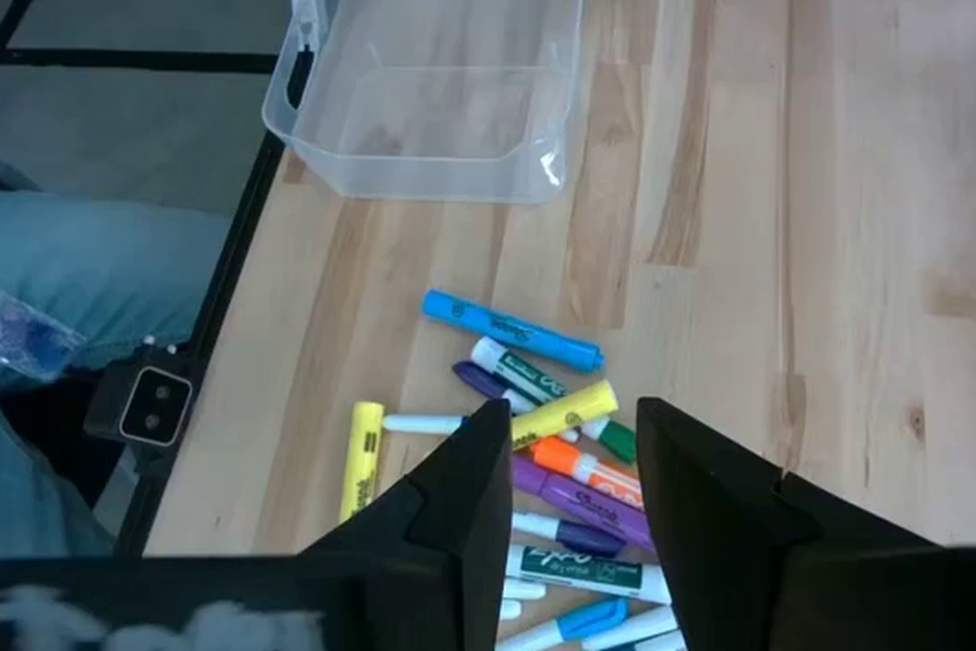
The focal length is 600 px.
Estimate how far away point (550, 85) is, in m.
0.456
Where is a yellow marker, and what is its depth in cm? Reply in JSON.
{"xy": [583, 404], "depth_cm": 32.9}
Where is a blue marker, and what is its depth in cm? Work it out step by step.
Location: (445, 307)
Edge pixels: (425, 301), (602, 362)
Span in pixels = sqrt((602 - 425)^2 + (362 - 301)^2) = 187 px
Real span ≈ 11.8 cm
Distance from the camera = focal length * real span / span in pixels = 600 * 11.8 / 187 = 37.9 cm
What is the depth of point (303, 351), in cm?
40.1
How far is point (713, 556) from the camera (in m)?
0.074
